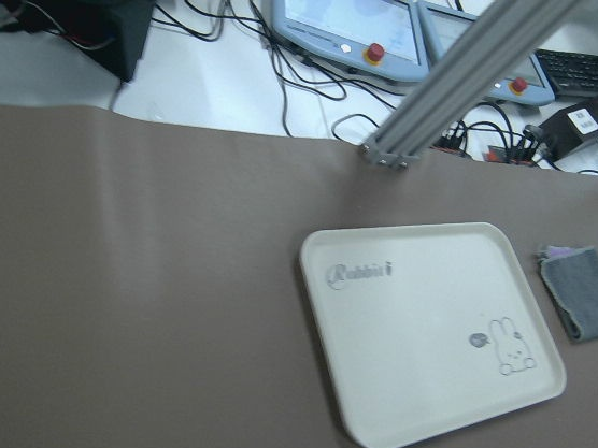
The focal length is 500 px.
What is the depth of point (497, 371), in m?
0.547
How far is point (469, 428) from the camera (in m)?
0.500
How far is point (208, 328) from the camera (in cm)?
43.2
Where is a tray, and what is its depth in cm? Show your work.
Position in the image: (439, 344)
Edge pixels: (399, 226), (464, 425)
Span in pixels = sqrt((464 - 399)^2 + (425 - 226)^2) = 209 px
Actual span ≈ 22.0 cm
Depth = focal length * actual span / span in pixels = 500 * 22.0 / 209 = 52.6 cm
